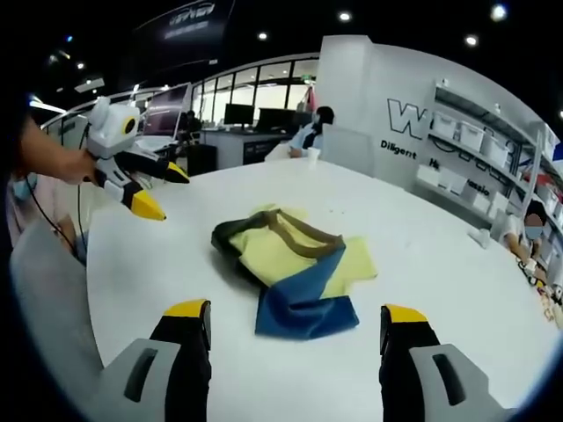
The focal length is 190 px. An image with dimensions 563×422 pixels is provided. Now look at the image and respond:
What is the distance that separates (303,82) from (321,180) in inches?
132.66

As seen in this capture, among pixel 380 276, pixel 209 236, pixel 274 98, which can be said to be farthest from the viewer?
pixel 274 98

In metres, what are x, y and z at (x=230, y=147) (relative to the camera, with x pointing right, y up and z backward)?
(-0.764, 0.921, -2.139)

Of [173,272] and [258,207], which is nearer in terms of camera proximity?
[173,272]

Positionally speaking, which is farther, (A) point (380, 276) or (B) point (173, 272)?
(A) point (380, 276)

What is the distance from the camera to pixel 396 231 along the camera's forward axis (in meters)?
0.46

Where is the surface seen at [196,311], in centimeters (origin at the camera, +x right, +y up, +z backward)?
(-5.3, -5.1, -8.5)

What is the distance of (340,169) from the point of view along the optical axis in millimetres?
995

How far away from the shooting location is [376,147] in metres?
2.26

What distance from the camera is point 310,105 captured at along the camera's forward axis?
2.27 metres

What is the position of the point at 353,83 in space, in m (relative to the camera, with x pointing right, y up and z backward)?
(0.855, 1.890, -1.969)

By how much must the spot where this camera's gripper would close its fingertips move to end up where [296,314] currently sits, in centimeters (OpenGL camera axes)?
(-0.6, -5.2, -6.6)

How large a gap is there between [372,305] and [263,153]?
232.5 cm

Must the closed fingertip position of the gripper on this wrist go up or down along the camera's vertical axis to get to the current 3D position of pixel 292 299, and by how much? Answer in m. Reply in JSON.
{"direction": "down", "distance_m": 0.035}

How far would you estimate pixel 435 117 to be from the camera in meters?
1.26

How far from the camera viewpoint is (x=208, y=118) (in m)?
4.90

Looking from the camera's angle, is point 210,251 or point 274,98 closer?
point 210,251

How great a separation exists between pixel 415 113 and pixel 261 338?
2.76 m

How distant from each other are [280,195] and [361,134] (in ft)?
3.40

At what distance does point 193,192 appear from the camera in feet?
1.65

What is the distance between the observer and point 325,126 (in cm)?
111.4

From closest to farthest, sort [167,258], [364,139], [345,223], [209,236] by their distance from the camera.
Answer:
1. [167,258]
2. [209,236]
3. [345,223]
4. [364,139]

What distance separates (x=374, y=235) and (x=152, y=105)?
1.06 meters

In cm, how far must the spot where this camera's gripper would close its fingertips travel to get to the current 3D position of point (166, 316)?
9.5

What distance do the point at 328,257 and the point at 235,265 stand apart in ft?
0.43

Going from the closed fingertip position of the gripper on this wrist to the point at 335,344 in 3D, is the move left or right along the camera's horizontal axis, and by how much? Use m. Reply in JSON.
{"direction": "right", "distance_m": 0.044}

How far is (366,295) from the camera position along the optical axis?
266 mm
